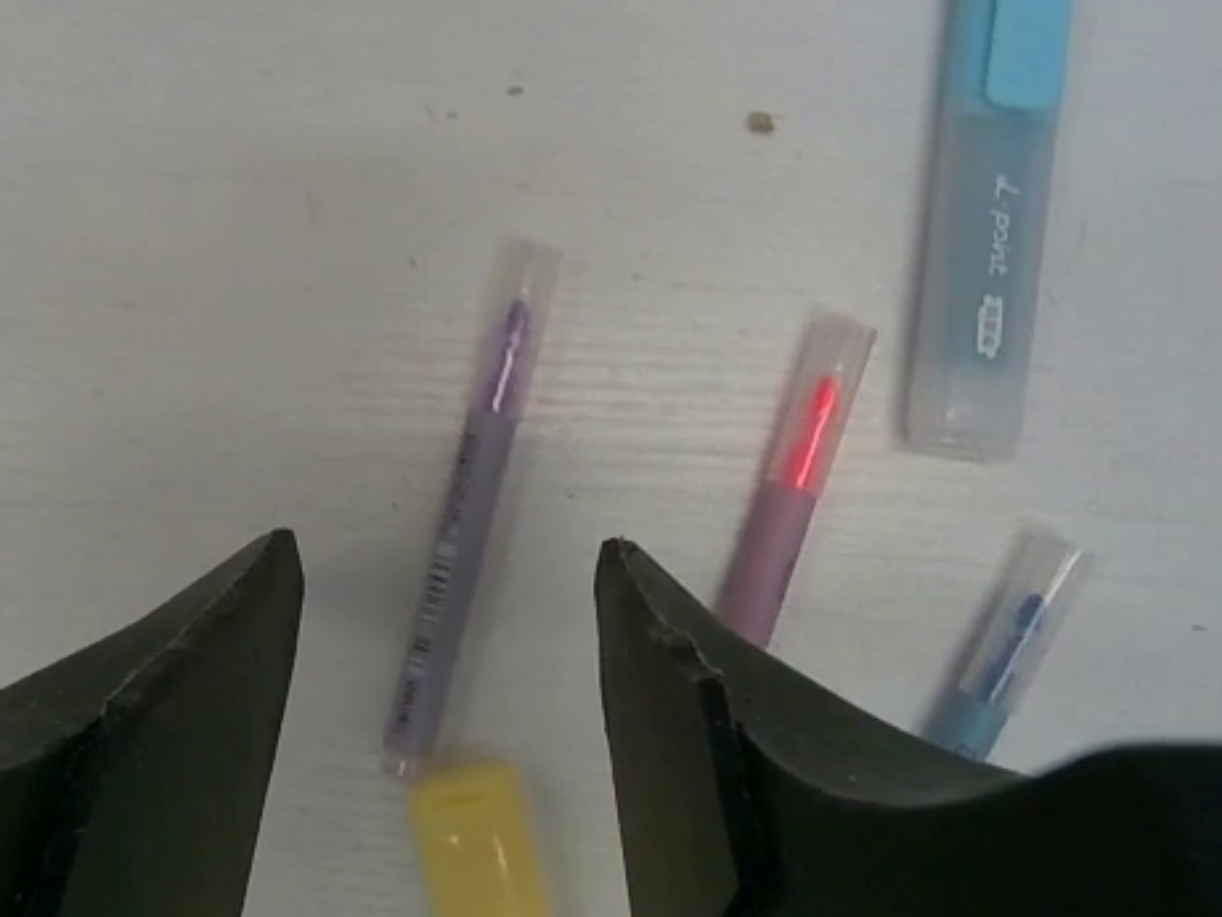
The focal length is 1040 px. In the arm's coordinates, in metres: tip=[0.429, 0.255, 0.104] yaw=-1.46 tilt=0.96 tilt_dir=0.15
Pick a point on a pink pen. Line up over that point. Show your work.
Pink pen: pixel (838, 343)
Where the gripper would land: (478, 552)
Error right in the image ≈ 0.079 m
Error up in the image ≈ 0.047 m
Image right, in the arm's axes = (cos(yaw), sin(yaw)) = (cos(-1.46), sin(-1.46)) = (0.111, -0.994)
Image up, in the arm's axes = (-sin(yaw), cos(yaw)) = (0.994, 0.111)
Move = error right × image right + error up × image up = 0.079 × (0.111, -0.994) + 0.047 × (0.994, 0.111) = (0.055, -0.073) m
Goal = tip + move = (0.429, 0.255) + (0.055, -0.073) = (0.484, 0.182) m
Length of the move = √(0.055² + (-0.073)²) = 0.091 m
Lined up before moving (within 0.02 m)? 0.091 ≥ 0.02, so no
